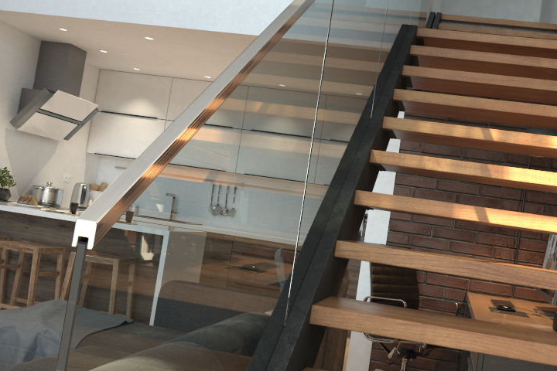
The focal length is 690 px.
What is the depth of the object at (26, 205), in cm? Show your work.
Edge pixels: (13, 204), (42, 207)
Actual size ≈ 24.4 cm
Size in the image = √((42 − 13)² + (207 − 204)²) = 29 px
Depth = focal length × actual size / size in the image = 690 × 24.4 / 29 = 580.6 cm
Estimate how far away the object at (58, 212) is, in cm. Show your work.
Edge pixels: (40, 210), (82, 212)
Actual size ≈ 34.0 cm
Size in the image = √((82 − 40)² + (212 − 210)²) = 42 px
Depth = focal length × actual size / size in the image = 690 × 34.0 / 42 = 558.6 cm
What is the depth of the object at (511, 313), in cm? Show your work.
Edge pixels: (488, 308), (528, 315)
Actual size ≈ 21.8 cm
Size in the image = √((528 − 488)² + (315 − 308)²) = 41 px
Depth = focal length × actual size / size in the image = 690 × 21.8 / 41 = 366.9 cm
